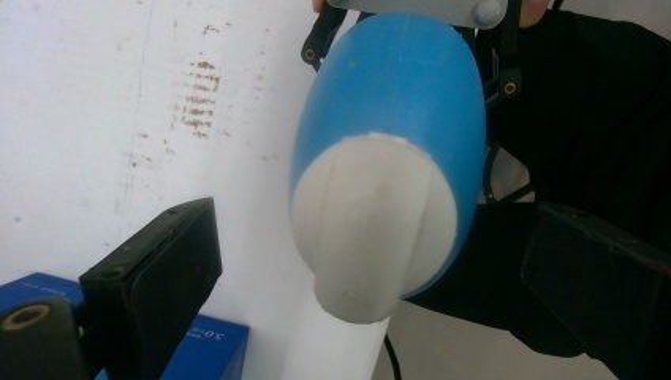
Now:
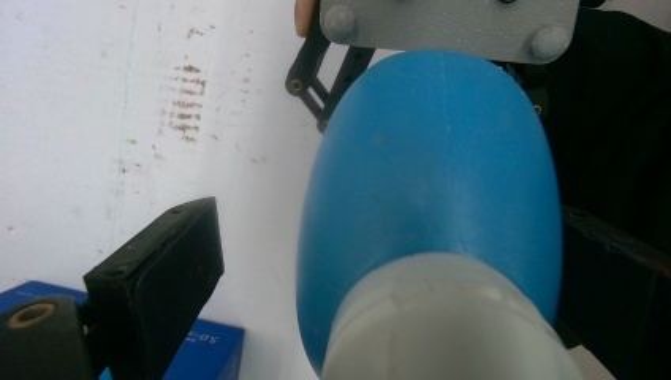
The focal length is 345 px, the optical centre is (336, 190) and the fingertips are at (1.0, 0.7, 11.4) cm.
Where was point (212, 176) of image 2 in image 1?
[223, 173]
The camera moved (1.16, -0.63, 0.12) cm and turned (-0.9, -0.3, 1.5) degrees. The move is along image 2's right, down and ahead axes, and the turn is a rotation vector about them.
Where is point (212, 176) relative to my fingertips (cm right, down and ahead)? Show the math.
In image 1: (223, 173)
Lens distortion: small
Without the rotation = (223, 173) rotated by (0.9, 0.3, -1.5) degrees = (224, 171)
Parallax in x = 224 - 212 = 12 px
Pixels from centre = 224 - 336 = -112 px
Depth = (focal length × move right - pixels from centre × move ahead) / parallax = (345 × 1.16 - (-112) × 0.12) / 12 = (400.2 - (-13.44)) / 12 = 413.64 / 12 = 34.5 cm
Right of the camera = (x - centre x) × depth / focal length = (212 - 336) × 34.5 / 345 = -12.4 cm
Down from the camera = (y - centre y) × depth / focal length = (176 - 190) × 34.5 / 345 = -1.4 cm
From the fingertips = (right, down, depth) - fingertips = (-12.4, -1.4, 34.5) - (1.0, 0.7, 11.4) = (-13.4, -2.1, 23.1) cm
Between the fingers? no
